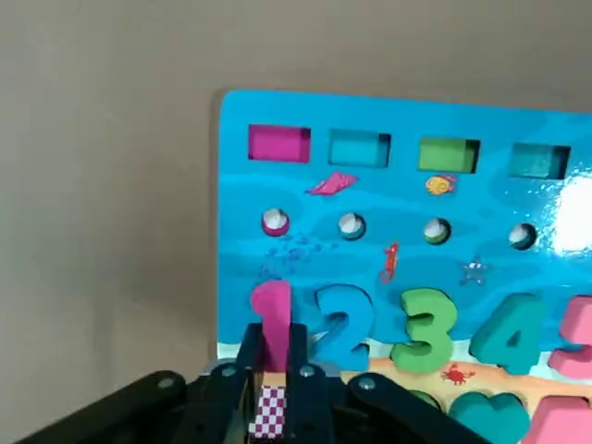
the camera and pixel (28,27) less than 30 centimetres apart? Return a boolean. True
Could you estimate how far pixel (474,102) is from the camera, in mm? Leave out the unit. 147
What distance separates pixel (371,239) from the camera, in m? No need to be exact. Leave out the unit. 0.15
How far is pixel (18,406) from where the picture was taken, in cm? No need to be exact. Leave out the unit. 17
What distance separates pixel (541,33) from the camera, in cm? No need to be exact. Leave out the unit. 14
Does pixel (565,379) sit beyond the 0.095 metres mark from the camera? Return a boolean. True
